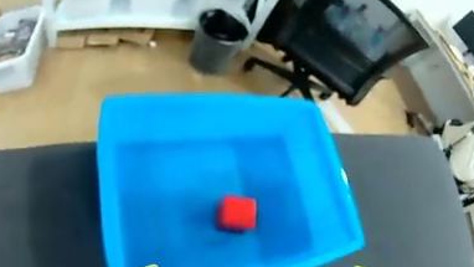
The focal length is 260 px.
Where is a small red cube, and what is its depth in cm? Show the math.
Pixel: (236, 212)
Endpoints: (216, 213), (256, 213)
Apparent size = 256 - 216 = 40 px
Physical size: about 3.7 cm
Distance from the camera = focal length * physical size / apparent size = 260 * 3.7 / 40 = 24.1 cm
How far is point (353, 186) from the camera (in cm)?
37.1
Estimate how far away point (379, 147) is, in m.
0.443
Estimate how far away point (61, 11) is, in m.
0.827
